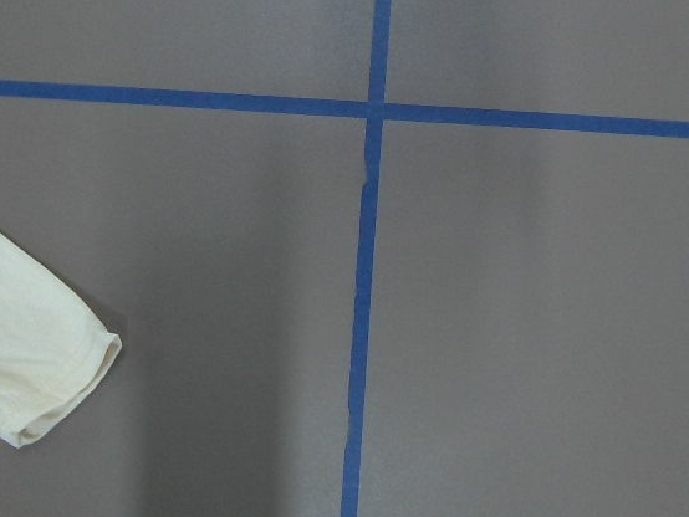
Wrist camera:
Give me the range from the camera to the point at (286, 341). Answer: approx. 34.9cm
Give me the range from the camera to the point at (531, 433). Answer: approx. 34.5cm
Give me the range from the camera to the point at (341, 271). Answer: approx. 34.9cm
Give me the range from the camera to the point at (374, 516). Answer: approx. 34.7cm
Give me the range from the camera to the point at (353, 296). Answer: approx. 34.8cm
